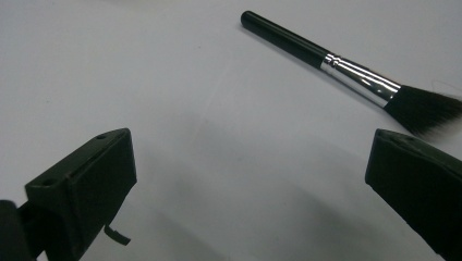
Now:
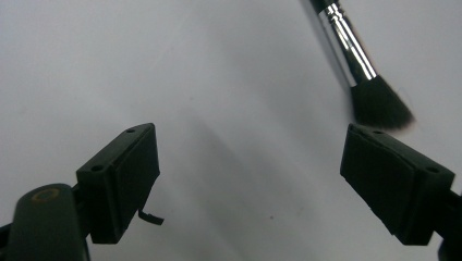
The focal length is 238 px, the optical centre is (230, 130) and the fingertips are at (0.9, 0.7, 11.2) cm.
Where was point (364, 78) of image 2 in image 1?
[391, 93]
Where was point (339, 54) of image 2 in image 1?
[355, 86]
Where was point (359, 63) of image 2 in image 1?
[378, 84]
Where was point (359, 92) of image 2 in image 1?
[394, 108]
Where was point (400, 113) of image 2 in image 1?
[448, 109]
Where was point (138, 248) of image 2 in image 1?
out of view
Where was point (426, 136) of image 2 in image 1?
out of view
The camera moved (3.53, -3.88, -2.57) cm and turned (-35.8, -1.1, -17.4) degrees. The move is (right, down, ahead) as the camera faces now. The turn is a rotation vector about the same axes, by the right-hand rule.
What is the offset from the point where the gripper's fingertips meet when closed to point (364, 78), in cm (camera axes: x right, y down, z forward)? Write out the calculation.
Same point in image 1: (391, 93)
Lens distortion: small
Without the rotation = (391, 93) rotated by (35.8, 1.1, 17.4) degrees = (476, -24)
Shift in x = 476 − 364 = 112 px
Pixels from centre = 476 − 230 = 246 px
Depth = (focal length × move right − pixels from centre × move ahead) ÷ shift = (238 × 3.53 − 246 × (-2.57)) ÷ 112 = (840.14 − (-632.22)) ÷ 112 = 1472.36 ÷ 112 = 13.1 cm
Right of the camera = (x − centre x) × depth ÷ focal length = (364 − 230) × 13.1 ÷ 238 = 7.4 cm
Down from the camera = (y − centre y) × depth ÷ focal length = (78 − 130) × 13.1 ÷ 238 = -2.9 cm
Offset = (right, down, depth) − fingertips = (7.4, -2.9, 13.1) − (0.9, 0.7, 11.2) = (6.5, -3.6, 1.9) cm
Between the fingers? no
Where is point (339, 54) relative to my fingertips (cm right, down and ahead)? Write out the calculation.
Same point in image 1: (355, 86)
Lens distortion: small
Without the rotation = (355, 86) rotated by (35.8, 1.1, 17.4) degrees = (442, -51)
Shift in y = -51 − 54 = -105 px
Pixels from centre = -51 − 130 = -181 px
Depth = (focal length × move down − pixels from centre × move ahead) ÷ shift = (238 × (-3.88) − (-181) × (-2.57)) ÷ (-105) = (-923.44 − 465.17) ÷ (-105) = -1388.61 ÷ (-105) = 13.2 cm
Right of the camera = (x − centre x) × depth ÷ focal length = (339 − 230) × 13.2 ÷ 238 = 6.0 cm
Down from the camera = (y − centre y) × depth ÷ focal length = (54 − 130) × 13.2 ÷ 238 = -4.2 cm
Offset = (right, down, depth) − fingertips = (6.0, -4.2, 13.2) − (0.9, 0.7, 11.2) = (5.1, -4.9, 2.0) cm
Between the fingers? no
